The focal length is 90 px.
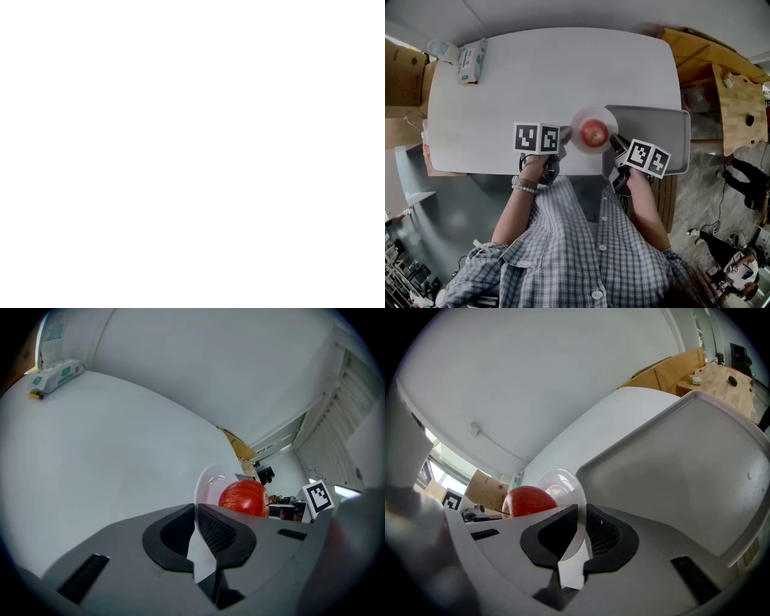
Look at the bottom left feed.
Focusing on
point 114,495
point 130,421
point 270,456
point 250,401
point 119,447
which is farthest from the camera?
point 270,456

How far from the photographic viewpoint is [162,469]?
184 millimetres

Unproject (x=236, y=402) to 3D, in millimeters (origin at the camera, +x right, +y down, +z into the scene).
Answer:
(317, -450, 583)

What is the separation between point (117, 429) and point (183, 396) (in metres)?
0.453

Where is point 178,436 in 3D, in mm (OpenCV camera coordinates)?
(-49, -76, 270)

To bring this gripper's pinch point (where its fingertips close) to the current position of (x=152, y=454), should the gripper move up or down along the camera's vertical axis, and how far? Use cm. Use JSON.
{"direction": "up", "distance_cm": 6.8}

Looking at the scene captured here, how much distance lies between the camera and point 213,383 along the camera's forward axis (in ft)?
1.406

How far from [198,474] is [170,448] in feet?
0.325

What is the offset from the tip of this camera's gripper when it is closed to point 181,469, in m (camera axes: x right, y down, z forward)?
(-0.038, -0.033, 0.107)

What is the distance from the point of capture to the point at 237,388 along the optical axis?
480mm

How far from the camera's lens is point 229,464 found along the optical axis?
40.3 centimetres

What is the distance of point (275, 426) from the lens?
1.063 meters

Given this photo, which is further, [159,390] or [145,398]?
[159,390]

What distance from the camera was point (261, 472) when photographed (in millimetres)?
3884

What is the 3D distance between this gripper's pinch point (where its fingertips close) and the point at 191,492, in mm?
96

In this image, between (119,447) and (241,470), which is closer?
(119,447)

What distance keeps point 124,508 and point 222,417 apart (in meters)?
0.822

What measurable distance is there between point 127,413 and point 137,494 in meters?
0.198

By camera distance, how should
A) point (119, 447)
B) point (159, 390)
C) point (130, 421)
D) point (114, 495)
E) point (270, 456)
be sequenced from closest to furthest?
1. point (114, 495)
2. point (119, 447)
3. point (130, 421)
4. point (159, 390)
5. point (270, 456)

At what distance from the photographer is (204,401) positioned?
0.532 m

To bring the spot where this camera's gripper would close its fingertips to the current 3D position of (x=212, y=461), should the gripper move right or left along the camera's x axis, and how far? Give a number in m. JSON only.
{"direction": "right", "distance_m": 0.058}

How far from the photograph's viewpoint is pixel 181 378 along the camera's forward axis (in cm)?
36.9

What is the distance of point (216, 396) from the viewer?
518 mm

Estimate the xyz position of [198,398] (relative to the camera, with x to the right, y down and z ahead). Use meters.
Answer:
(0.027, -0.394, 0.497)

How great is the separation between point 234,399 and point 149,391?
0.577m

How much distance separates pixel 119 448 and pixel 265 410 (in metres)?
1.134

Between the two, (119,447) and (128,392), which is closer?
(119,447)
